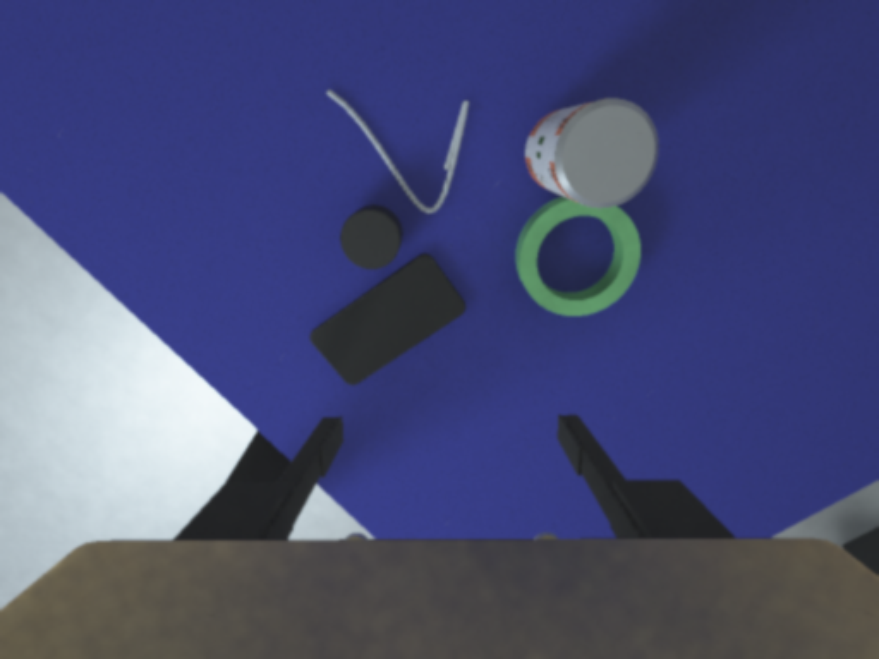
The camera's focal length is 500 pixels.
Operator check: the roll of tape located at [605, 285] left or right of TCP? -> Right
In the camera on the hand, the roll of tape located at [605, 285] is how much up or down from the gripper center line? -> 24 millimeters up
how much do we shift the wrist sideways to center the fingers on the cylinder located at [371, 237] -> 65 millimeters to the left
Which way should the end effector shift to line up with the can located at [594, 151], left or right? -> Right
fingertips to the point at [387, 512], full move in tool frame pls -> 69 millimeters to the left, then 238 millimeters down, then 353 millimeters forward
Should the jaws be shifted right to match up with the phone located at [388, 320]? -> No
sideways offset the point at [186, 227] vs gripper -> 237 millimeters to the left
